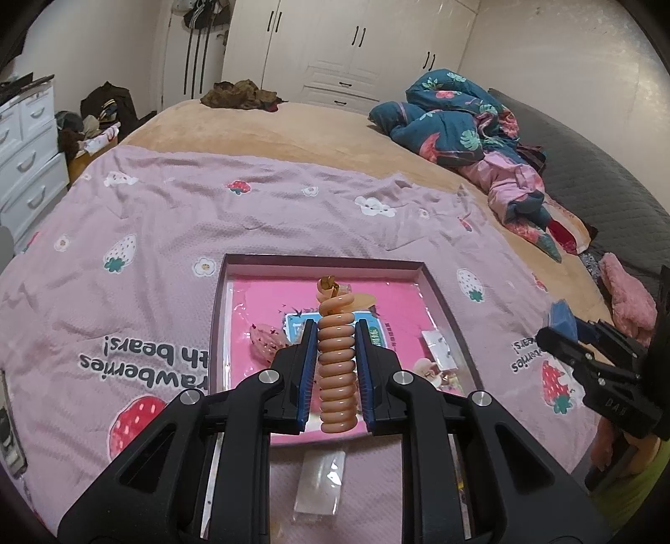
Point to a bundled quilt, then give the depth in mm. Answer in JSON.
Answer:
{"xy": [465, 121], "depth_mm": 928}

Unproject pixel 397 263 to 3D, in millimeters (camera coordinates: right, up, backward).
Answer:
(97, 5, -390)

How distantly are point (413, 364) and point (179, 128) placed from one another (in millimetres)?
1009

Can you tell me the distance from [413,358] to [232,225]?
1.087 feet

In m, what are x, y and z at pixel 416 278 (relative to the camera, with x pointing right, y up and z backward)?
(0.134, -0.019, -0.411)

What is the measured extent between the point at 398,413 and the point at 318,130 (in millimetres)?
1089

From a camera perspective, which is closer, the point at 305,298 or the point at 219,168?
the point at 305,298

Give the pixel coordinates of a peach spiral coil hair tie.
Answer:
[337,377]

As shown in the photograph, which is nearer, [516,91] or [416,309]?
[416,309]

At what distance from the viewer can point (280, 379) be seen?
0.242 feet

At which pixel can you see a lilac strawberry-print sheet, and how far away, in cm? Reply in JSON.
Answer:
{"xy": [167, 218], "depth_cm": 36.1}

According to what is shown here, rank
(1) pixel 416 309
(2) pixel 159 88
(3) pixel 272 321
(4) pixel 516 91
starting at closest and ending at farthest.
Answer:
(3) pixel 272 321 → (1) pixel 416 309 → (4) pixel 516 91 → (2) pixel 159 88

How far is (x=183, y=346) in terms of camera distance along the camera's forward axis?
0.238 metres

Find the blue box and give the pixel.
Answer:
(559, 314)

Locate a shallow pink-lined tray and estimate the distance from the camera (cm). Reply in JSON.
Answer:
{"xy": [322, 260], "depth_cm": 35.3}

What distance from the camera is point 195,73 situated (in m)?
2.011

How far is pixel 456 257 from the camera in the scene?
1.575 ft

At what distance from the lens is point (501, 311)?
0.404 metres

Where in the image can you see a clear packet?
(320, 481)

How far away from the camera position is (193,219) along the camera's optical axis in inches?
14.74

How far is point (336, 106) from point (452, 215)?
220.1 centimetres

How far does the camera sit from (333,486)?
170 millimetres

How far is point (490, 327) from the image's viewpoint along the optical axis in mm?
374
